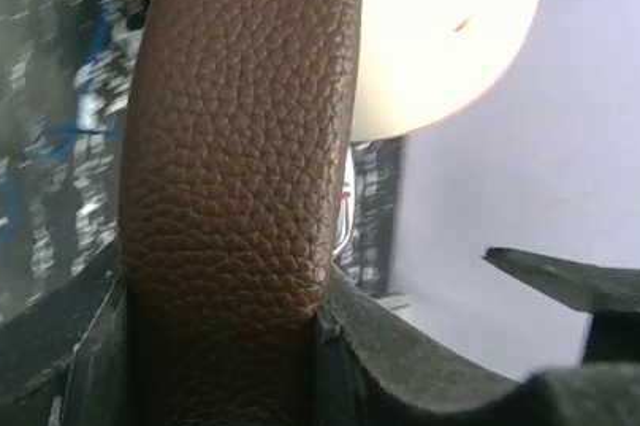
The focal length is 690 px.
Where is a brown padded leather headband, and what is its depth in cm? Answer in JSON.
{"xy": [247, 54], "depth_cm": 10.2}
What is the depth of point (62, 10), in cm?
48.4
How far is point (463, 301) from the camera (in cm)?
87.9
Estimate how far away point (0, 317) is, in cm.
46.7
